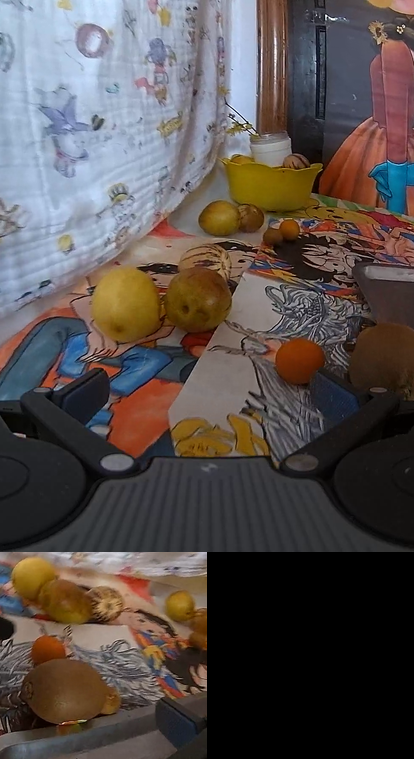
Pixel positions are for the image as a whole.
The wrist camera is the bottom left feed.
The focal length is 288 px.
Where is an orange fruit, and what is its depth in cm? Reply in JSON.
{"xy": [47, 648], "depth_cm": 25.9}
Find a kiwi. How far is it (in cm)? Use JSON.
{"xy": [66, 691], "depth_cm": 19.4}
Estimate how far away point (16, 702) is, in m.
0.213
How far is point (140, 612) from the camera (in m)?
0.455
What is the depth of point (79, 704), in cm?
19.3
